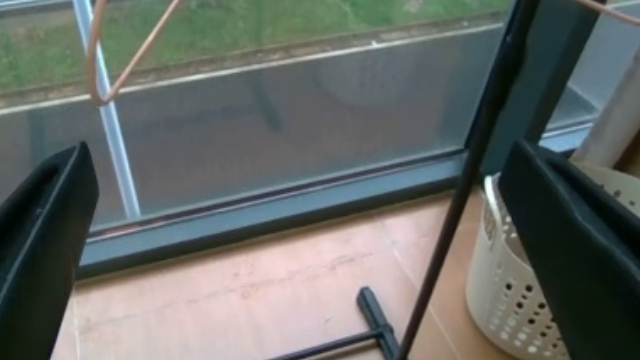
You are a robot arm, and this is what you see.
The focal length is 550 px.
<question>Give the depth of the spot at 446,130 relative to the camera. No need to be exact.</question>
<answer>Approximately 155 centimetres.</answer>
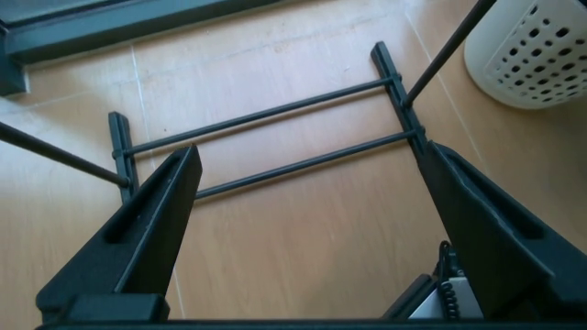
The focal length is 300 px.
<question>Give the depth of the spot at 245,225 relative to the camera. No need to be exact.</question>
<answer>Approximately 72 centimetres.</answer>
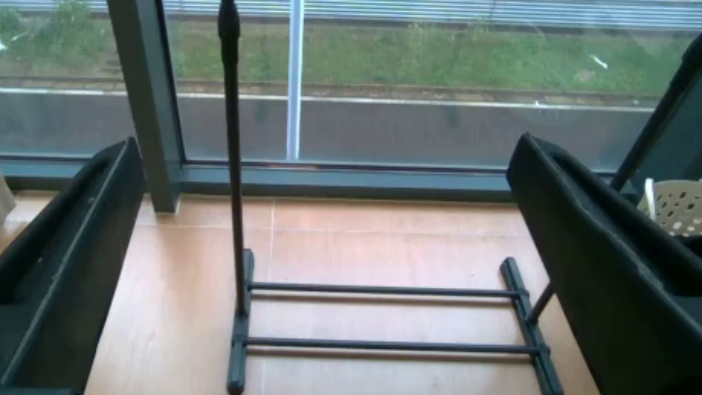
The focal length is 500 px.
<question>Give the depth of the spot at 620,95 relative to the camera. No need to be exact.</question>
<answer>Approximately 146 centimetres.</answer>
